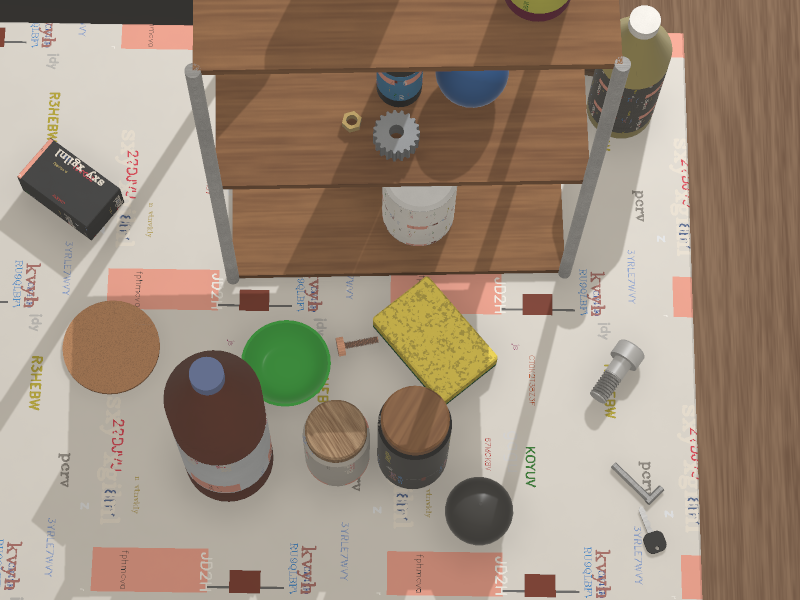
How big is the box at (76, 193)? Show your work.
Real size ≈ 9.9 cm
Edges: (31, 160), (110, 218)
Size in pixels = √((110 - 31)² + (218 - 160)²) = 98 px
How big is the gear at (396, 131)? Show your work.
Real size ≈ 4.3 cm
Edges: (396, 111), (396, 158)
Size in pixels = 158 - 111 = 47 px
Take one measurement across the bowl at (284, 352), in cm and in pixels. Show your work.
Real size ≈ 8.8 cm
Edges: (269, 324), (309, 399)
Size in pixels = √((309 - 269)² + (399 - 324)²) = 85 px
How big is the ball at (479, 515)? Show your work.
Real size ≈ 6.4 cm
Edges: (479, 477), (479, 544)
Size in pixels = 544 - 477 = 67 px
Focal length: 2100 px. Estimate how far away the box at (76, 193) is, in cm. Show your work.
Depth = focal length × real size / size in pixels = 2100 × 9.9 / 98 = 212.1 cm
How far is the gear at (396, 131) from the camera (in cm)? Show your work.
Depth = focal length × real size / size in pixels = 2100 × 4.3 / 47 = 192.1 cm
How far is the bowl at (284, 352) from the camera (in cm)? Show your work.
Depth = focal length × real size / size in pixels = 2100 × 8.8 / 85 = 217.4 cm
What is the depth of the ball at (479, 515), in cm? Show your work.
Depth = focal length × real size / size in pixels = 2100 × 6.4 / 67 = 200.6 cm
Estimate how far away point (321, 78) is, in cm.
193.1
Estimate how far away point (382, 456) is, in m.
2.019
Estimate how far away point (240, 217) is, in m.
2.159
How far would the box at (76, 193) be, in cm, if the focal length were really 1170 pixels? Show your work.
Depth = focal length × real size / size in pixels = 1170 × 9.9 / 98 = 118.2 cm
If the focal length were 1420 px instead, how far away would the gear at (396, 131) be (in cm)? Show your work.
Depth = focal length × real size / size in pixels = 1420 × 4.3 / 47 = 129.9 cm
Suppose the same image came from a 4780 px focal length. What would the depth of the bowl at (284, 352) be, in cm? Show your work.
Depth = focal length × real size / size in pixels = 4780 × 8.8 / 85 = 494.9 cm
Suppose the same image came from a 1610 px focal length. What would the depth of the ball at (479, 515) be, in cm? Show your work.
Depth = focal length × real size / size in pixels = 1610 × 6.4 / 67 = 153.8 cm
